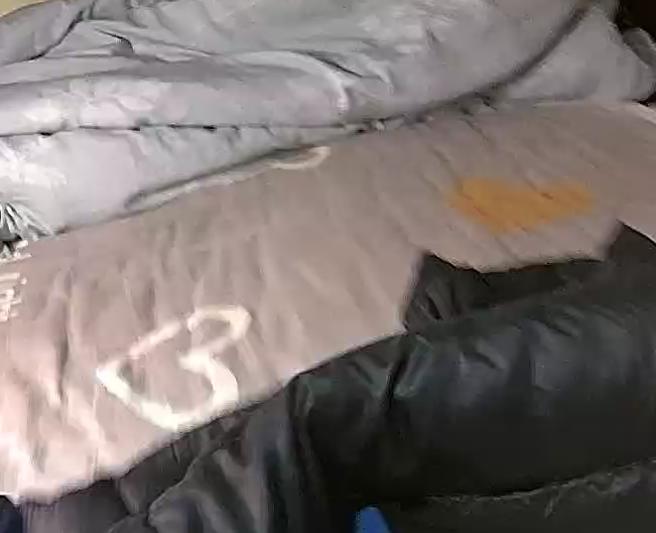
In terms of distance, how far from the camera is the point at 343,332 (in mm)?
423

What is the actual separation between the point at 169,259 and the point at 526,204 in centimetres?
33.9

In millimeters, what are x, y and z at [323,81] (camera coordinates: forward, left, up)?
(683, -1, 212)

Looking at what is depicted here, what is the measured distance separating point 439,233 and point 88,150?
381 mm

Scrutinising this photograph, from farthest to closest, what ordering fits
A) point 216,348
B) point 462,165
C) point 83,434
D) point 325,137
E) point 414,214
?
1. point 325,137
2. point 462,165
3. point 414,214
4. point 216,348
5. point 83,434

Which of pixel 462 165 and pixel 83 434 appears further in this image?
pixel 462 165

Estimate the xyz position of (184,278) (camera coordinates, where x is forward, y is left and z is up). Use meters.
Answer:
(0.537, 0.128, -0.010)

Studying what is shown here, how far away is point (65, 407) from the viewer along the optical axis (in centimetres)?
38.1

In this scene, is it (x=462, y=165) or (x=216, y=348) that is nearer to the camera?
(x=216, y=348)

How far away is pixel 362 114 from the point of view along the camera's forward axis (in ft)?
2.328

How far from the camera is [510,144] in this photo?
2.173ft

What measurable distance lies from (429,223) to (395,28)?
12.05 inches

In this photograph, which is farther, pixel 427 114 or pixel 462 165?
pixel 427 114

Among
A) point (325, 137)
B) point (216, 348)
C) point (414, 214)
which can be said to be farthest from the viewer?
point (325, 137)

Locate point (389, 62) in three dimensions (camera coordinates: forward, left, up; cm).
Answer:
(69.0, -8.0, 23.9)

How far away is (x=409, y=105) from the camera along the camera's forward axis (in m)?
0.712

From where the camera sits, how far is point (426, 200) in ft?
1.879

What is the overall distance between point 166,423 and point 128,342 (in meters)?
0.114

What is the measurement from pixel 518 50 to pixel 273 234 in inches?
16.03

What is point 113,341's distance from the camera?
0.457m

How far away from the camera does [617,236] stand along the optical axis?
39.7cm

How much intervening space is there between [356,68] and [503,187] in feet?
0.759

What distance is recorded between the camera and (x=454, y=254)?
1.592 ft
